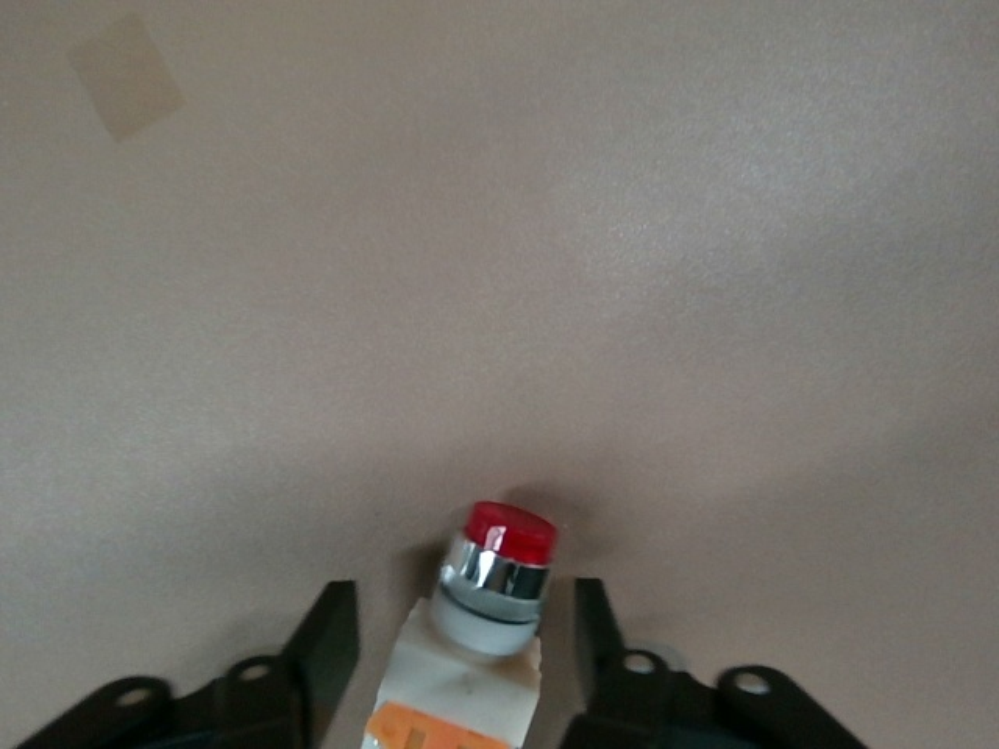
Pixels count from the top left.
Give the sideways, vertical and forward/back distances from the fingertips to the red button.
right by 1.2 centimetres; up by 2.7 centimetres; back by 1.4 centimetres
